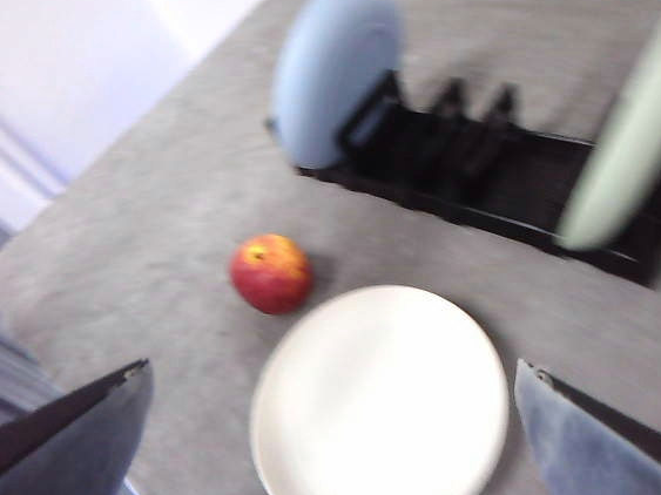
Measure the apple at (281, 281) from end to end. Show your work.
Actual size: about 8.0 cm
Opposite edges: (243, 243), (302, 303)
Size in pixels = sqrt((302 - 243)^2 + (303 - 243)^2) = 84 px
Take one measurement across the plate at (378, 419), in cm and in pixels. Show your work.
Actual size: about 20.5 cm
Opposite edges: (254, 396), (505, 427)
Size in pixels = sqrt((505 - 254)^2 + (427 - 396)^2) = 253 px
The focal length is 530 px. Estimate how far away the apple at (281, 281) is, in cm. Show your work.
Depth = focal length * actual size / size in pixels = 530 * 8.0 / 84 = 50.5 cm
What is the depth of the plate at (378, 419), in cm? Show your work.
Depth = focal length * actual size / size in pixels = 530 * 20.5 / 253 = 42.9 cm
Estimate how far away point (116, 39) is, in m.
1.35
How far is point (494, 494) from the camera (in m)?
0.36
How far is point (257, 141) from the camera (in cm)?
71.5
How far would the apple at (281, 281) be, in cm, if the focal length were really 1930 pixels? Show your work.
Depth = focal length * actual size / size in pixels = 1930 * 8.0 / 84 = 183.8 cm
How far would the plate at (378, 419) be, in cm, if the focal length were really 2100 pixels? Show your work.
Depth = focal length * actual size / size in pixels = 2100 * 20.5 / 253 = 170.2 cm
